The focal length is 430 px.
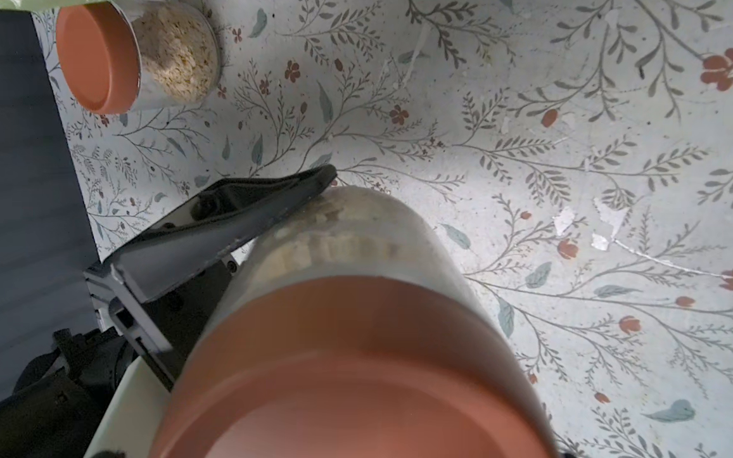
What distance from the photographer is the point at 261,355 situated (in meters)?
0.073

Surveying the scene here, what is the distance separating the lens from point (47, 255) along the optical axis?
65.8 centimetres

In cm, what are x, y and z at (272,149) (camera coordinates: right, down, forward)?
(-9.1, -7.1, 40.1)

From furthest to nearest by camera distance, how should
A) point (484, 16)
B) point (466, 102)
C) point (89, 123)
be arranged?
point (89, 123)
point (466, 102)
point (484, 16)

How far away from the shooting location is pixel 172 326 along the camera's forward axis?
160 mm

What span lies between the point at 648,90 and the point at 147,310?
26.9cm

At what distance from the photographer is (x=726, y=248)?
246mm

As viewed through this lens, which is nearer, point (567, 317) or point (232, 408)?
point (232, 408)

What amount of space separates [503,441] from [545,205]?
0.784ft

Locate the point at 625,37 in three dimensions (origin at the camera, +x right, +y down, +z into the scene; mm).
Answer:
(139, -96, 241)

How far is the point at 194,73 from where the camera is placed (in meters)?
0.374

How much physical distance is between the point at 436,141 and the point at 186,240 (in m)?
0.212

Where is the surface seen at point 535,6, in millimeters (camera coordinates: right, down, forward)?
(98, -121, 258)

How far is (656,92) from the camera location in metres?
0.241

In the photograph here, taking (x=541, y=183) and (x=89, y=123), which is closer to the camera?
(x=541, y=183)

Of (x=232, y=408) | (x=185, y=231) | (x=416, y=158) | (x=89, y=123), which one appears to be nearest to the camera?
(x=232, y=408)

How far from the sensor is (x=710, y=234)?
0.815 feet

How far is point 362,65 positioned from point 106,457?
294 millimetres

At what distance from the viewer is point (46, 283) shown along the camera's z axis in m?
0.660

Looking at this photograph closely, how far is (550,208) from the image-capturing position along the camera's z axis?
0.288 metres

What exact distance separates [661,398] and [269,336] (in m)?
0.307

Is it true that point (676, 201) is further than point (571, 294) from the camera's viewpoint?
No

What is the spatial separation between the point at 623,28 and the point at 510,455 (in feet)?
0.795
